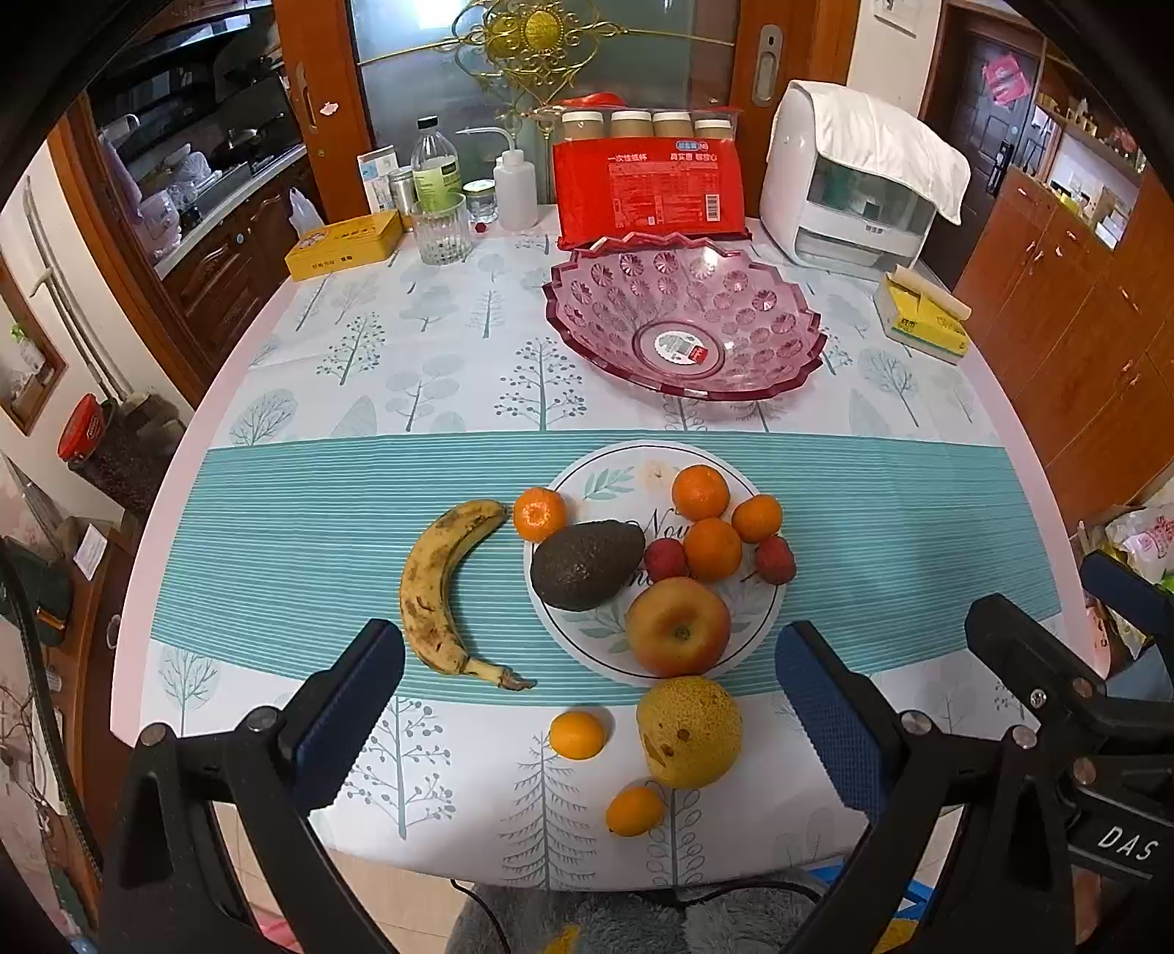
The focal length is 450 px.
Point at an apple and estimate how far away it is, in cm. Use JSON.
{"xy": [679, 627], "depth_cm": 26.0}
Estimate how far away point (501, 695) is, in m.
0.28
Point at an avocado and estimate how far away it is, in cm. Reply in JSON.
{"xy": [580, 564], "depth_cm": 28.2}
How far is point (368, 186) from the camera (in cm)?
56.7
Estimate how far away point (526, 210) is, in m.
0.58
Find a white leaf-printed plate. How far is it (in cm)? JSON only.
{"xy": [621, 481], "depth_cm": 37.2}
